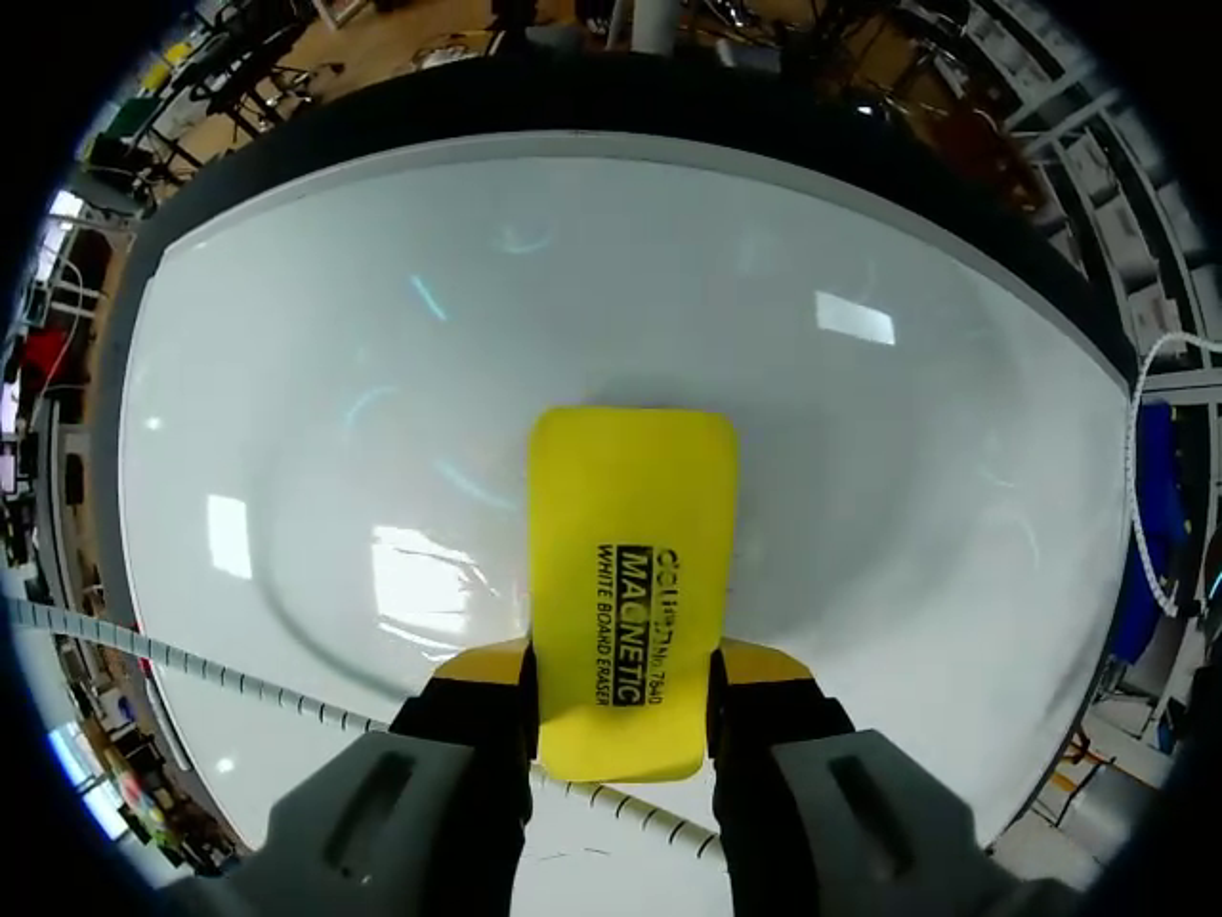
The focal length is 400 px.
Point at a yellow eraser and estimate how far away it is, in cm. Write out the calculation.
Position in the image: (631, 488)
Opposite edges: (531, 594), (724, 594)
Size in the image = 724 - 531 = 193 px
Physical size ≈ 4.4 cm
Distance = focal length × physical size / size in the image = 400 × 4.4 / 193 = 9.1 cm
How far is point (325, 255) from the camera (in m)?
0.113
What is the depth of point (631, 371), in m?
0.118
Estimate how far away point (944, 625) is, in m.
0.124
